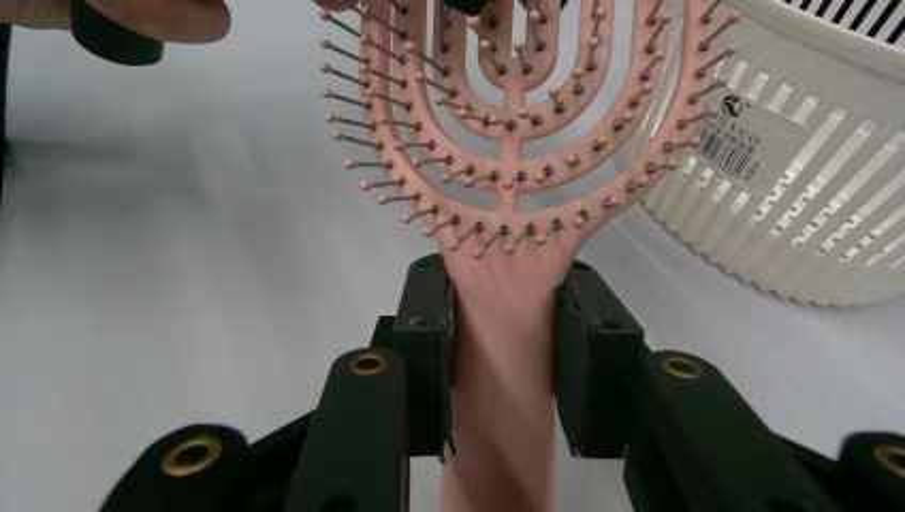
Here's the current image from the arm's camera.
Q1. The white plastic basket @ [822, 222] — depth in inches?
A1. roughly 6.2 inches

